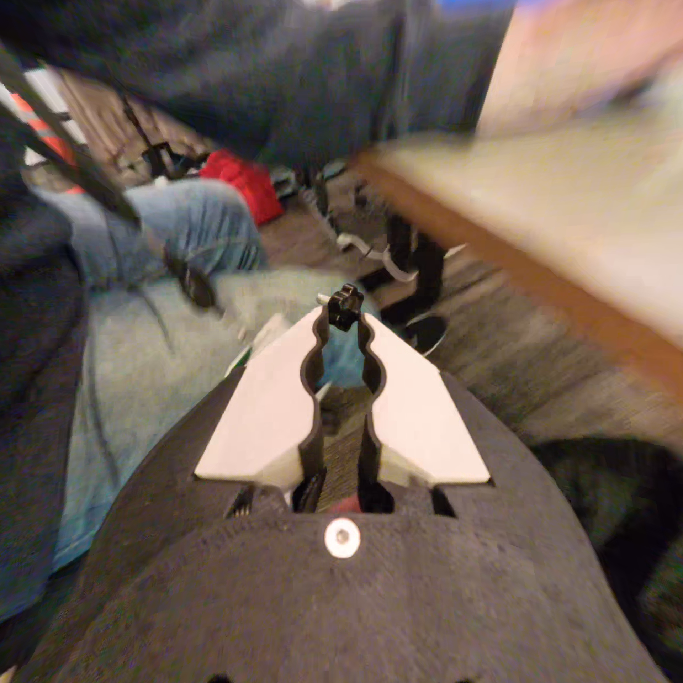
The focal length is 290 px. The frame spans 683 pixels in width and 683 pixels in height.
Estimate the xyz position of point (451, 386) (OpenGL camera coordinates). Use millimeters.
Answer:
(34, -14, -88)

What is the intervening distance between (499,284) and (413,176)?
3.240ft

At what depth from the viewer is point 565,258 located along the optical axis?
129 millimetres

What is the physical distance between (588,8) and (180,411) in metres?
0.360

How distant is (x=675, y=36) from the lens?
0.479 feet

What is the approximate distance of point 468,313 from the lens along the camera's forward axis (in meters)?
0.985

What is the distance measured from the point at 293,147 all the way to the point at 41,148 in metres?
0.148

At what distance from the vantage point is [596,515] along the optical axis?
280mm

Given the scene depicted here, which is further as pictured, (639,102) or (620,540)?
(620,540)

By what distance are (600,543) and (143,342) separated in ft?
1.488

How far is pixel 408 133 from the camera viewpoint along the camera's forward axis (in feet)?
0.730

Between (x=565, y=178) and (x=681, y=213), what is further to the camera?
(x=565, y=178)

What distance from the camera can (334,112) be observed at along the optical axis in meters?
0.202

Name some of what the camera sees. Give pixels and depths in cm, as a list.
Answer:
- small black knob (345,308): 13.4 cm

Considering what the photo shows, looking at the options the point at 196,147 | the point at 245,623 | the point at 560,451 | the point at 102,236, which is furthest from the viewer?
the point at 196,147

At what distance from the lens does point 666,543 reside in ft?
0.800

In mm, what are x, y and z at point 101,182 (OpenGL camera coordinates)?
(-140, 93, -167)

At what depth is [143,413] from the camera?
224 millimetres
